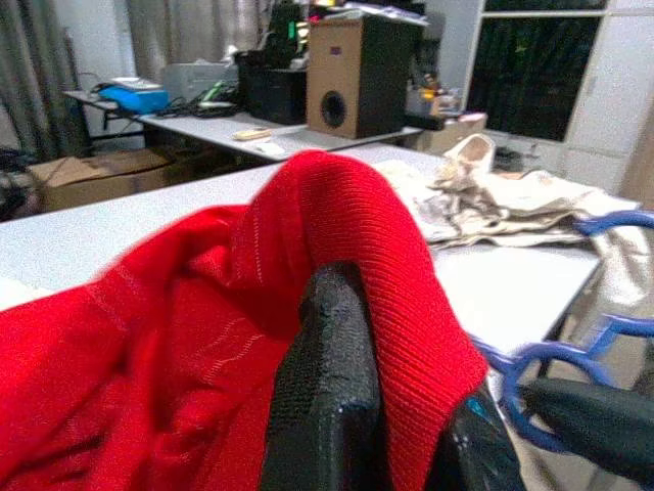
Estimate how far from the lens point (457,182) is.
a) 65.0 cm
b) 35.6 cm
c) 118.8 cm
a
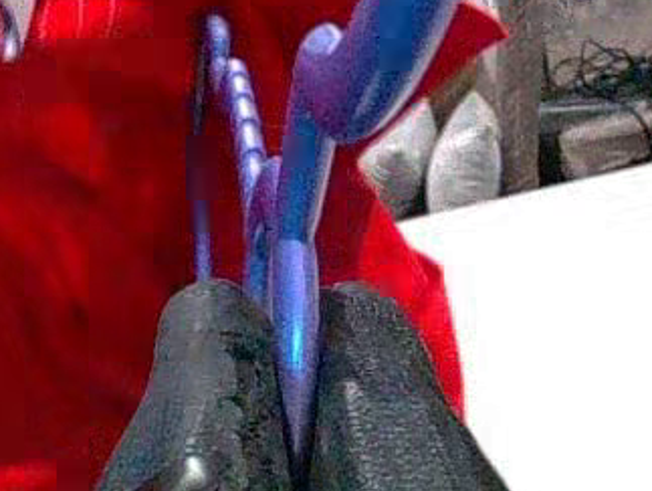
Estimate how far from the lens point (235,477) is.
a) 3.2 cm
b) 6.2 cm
b
